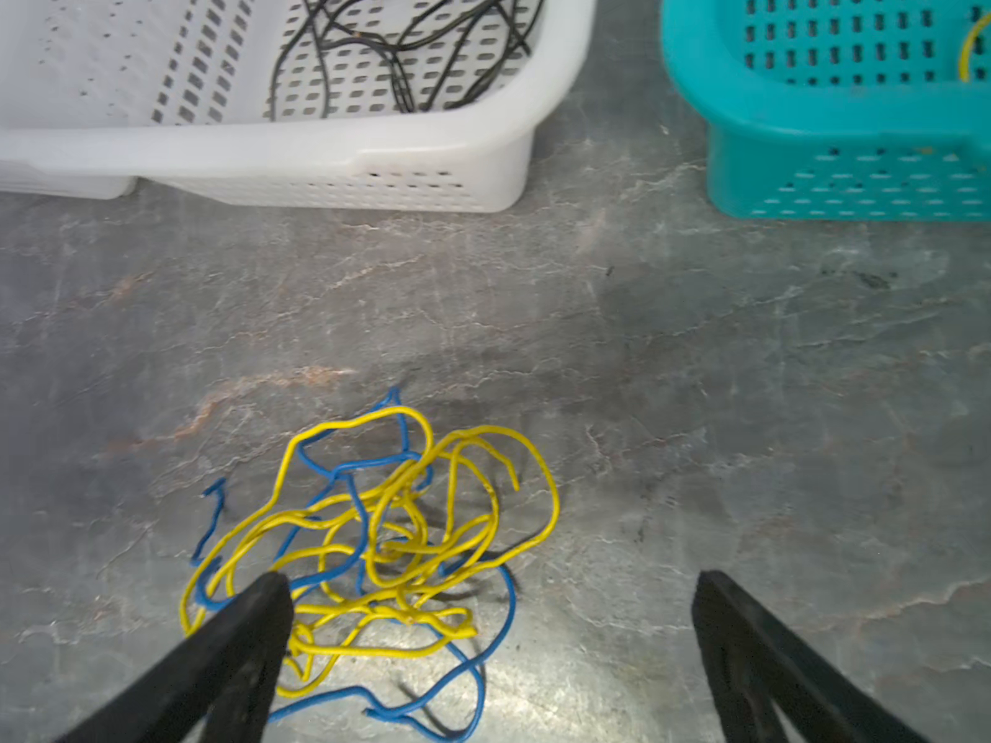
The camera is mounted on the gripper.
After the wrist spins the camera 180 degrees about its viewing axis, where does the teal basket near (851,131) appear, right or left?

Left.

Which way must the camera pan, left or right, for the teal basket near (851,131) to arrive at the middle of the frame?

Right.

